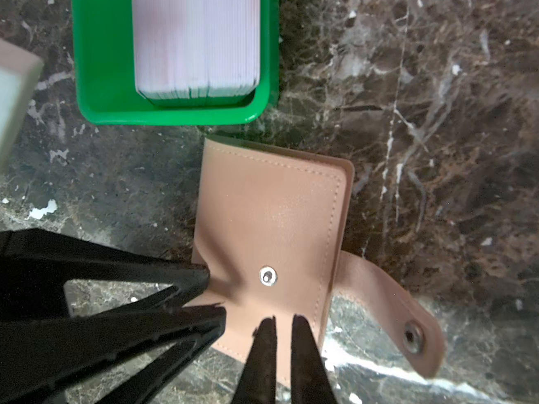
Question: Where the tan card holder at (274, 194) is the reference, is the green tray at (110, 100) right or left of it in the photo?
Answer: left

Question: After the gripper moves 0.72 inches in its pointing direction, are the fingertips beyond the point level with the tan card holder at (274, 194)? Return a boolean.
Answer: False

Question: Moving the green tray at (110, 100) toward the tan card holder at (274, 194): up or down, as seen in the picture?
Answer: down

